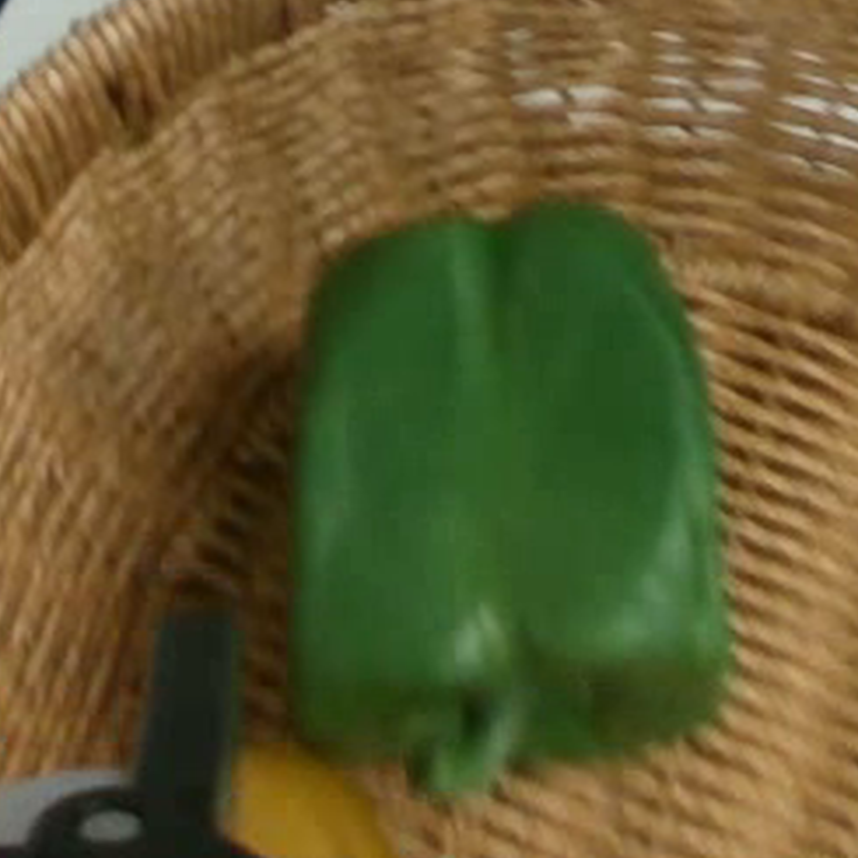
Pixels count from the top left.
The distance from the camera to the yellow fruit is 29.0 centimetres.
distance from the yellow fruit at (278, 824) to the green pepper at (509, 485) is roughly 5.6 centimetres
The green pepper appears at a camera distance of 29.0 centimetres.
